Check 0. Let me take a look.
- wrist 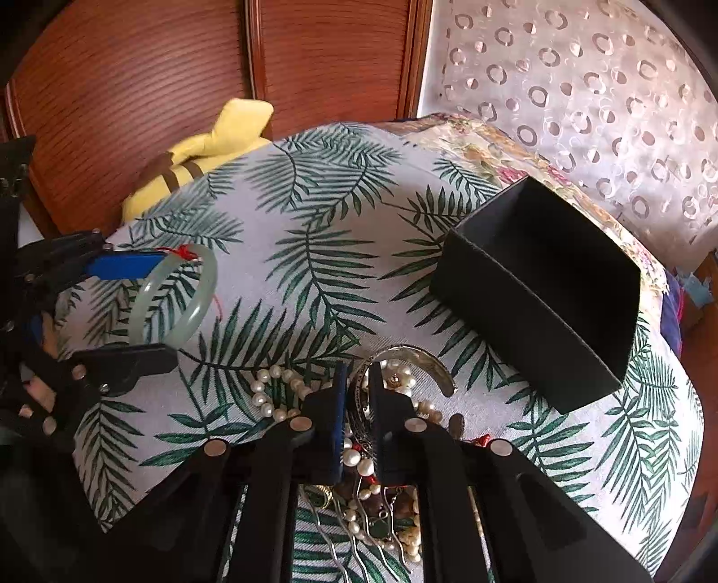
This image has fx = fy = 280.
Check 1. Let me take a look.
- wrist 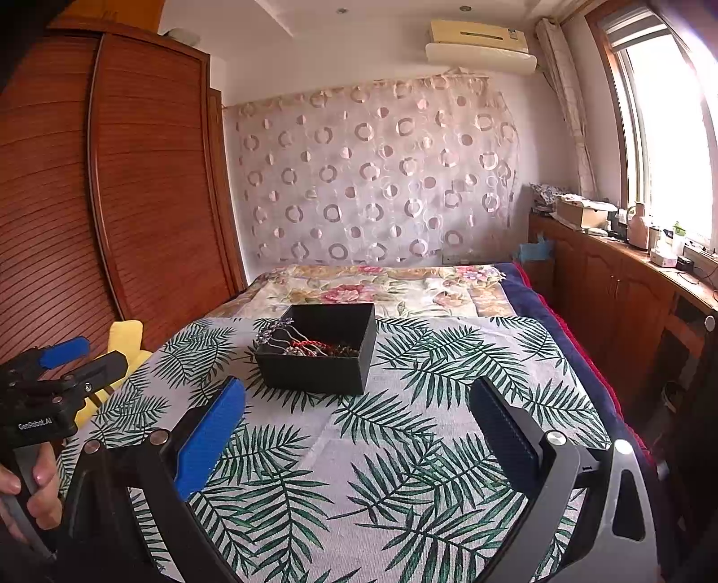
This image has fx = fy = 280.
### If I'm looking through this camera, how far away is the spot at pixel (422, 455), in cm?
About 22.1 centimetres

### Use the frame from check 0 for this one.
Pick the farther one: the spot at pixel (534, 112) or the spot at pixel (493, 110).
The spot at pixel (493, 110)

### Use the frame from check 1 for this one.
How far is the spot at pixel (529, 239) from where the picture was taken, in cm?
About 186.4 centimetres

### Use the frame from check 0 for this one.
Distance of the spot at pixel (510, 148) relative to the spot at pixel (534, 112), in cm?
About 75.7 centimetres

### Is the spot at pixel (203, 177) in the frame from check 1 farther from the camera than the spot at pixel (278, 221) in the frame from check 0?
Yes

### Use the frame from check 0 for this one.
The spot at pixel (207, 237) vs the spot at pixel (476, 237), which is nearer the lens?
The spot at pixel (476, 237)

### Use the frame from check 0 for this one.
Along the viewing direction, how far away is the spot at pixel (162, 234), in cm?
About 21.3 centimetres

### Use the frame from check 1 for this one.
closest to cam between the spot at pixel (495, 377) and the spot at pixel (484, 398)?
The spot at pixel (484, 398)

